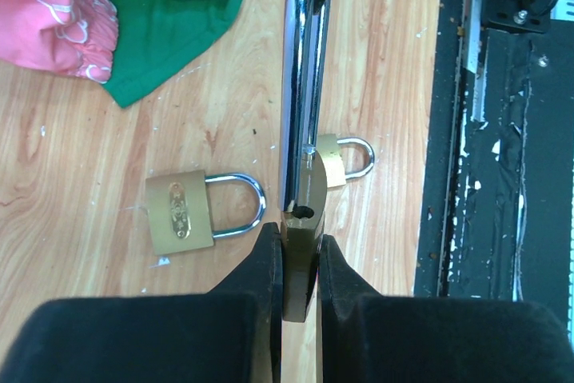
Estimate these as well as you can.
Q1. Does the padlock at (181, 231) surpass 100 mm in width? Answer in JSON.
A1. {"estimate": false}

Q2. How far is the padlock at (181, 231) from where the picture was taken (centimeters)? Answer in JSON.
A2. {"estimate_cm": 28.8}

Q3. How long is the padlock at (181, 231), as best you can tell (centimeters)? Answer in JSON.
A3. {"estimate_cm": 9.8}

